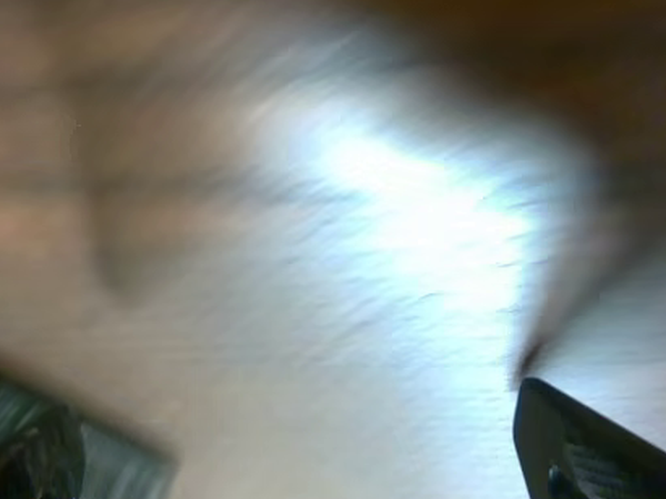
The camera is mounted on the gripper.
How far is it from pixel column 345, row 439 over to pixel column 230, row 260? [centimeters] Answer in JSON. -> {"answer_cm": 6.1}
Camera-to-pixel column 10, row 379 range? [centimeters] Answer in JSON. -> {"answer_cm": 13.7}
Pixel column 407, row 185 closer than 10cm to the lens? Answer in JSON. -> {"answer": true}
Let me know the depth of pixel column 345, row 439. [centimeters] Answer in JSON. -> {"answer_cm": 12.9}
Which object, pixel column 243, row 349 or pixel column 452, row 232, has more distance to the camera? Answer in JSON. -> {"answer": "pixel column 243, row 349"}
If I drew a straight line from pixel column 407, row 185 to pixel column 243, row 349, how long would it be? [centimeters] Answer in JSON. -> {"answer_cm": 5.4}
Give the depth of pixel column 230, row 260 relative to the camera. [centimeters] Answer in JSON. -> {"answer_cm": 9.4}
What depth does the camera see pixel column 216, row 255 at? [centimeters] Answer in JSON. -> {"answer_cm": 9.4}
